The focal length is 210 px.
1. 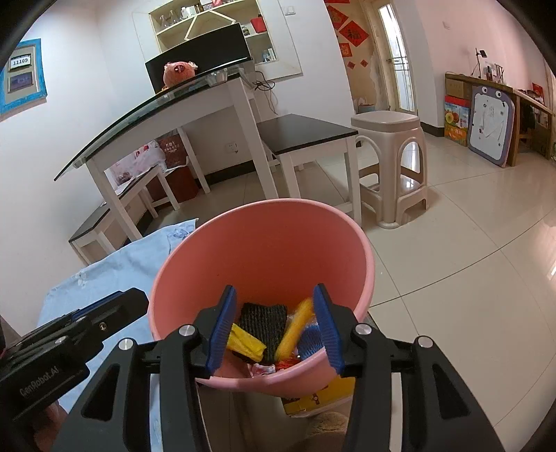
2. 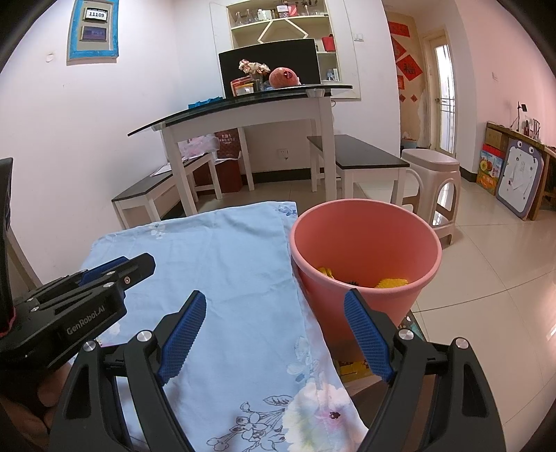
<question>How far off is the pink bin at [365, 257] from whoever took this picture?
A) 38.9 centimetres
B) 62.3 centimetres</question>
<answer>A</answer>
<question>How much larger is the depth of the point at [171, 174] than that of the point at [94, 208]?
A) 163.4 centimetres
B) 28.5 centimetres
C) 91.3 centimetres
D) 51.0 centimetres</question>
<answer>B</answer>
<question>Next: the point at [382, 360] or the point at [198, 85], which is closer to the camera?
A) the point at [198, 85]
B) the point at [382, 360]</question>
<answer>B</answer>
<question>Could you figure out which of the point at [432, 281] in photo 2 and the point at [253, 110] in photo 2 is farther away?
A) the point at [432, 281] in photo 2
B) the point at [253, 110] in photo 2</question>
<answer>A</answer>
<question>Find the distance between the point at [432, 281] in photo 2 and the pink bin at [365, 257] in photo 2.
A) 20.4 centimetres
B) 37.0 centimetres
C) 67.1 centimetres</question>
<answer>C</answer>
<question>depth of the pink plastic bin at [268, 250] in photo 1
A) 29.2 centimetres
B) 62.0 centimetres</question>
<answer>A</answer>
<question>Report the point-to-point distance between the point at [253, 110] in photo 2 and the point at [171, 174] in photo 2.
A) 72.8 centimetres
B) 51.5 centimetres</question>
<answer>A</answer>
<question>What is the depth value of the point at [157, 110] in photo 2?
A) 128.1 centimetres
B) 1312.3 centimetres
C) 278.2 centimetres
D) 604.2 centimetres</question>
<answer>A</answer>
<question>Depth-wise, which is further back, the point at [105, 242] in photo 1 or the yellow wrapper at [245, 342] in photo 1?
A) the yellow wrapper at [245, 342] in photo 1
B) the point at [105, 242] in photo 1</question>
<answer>B</answer>
